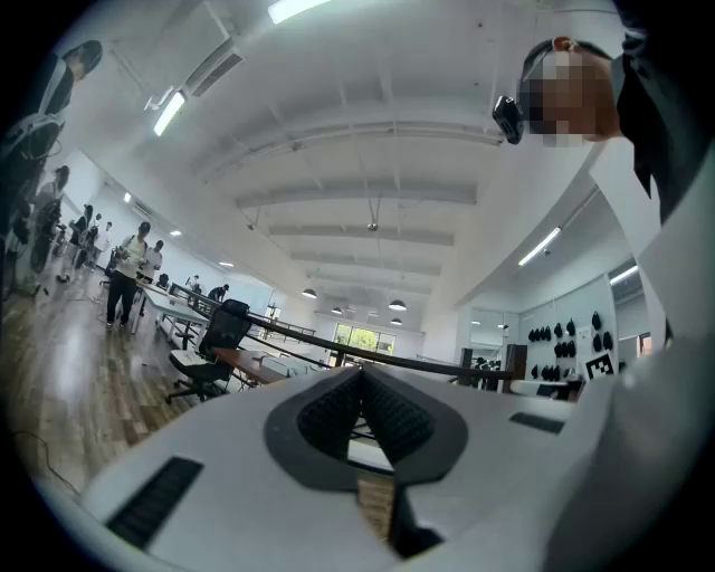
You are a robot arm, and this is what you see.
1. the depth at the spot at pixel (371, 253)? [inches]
Around 205.7in.
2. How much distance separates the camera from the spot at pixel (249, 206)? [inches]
Looks like 146.3in.
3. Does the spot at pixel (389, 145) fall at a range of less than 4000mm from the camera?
yes
